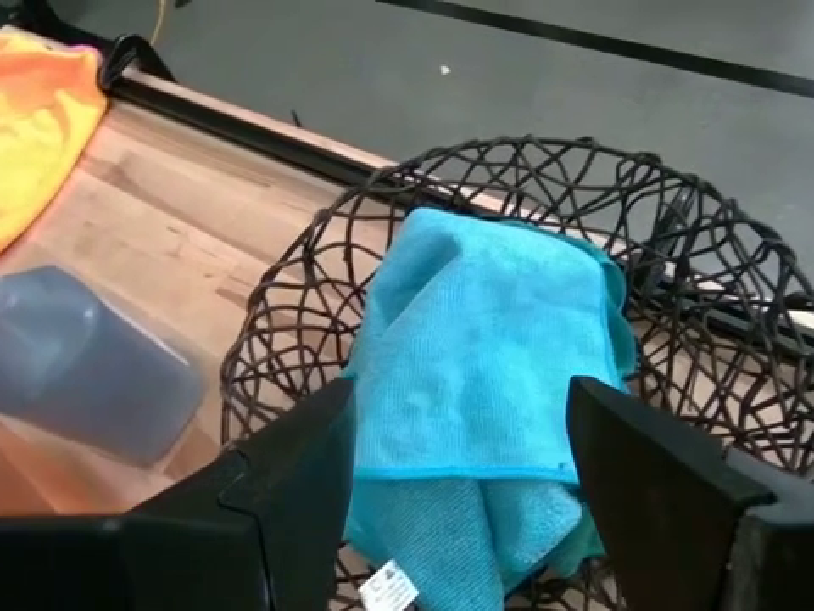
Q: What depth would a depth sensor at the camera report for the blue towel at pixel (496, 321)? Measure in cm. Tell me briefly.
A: Maybe 28.5 cm.
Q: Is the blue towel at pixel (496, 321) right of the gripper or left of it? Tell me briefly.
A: From what I can see, right.
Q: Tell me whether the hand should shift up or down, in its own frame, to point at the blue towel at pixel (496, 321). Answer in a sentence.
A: The gripper should go down.
